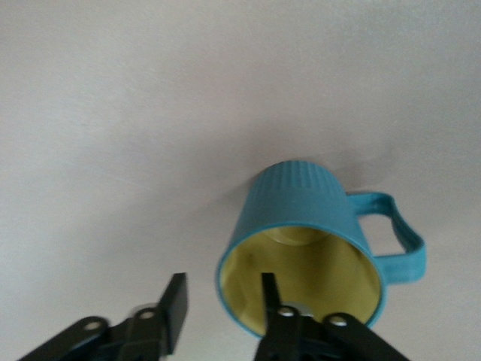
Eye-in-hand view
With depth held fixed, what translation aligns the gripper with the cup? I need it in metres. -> right 0.056 m, up 0.011 m
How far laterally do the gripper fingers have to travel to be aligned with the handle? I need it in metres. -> right 0.094 m
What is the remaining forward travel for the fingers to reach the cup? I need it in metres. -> 0.070 m
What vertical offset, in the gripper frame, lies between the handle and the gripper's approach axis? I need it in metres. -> up 0.018 m
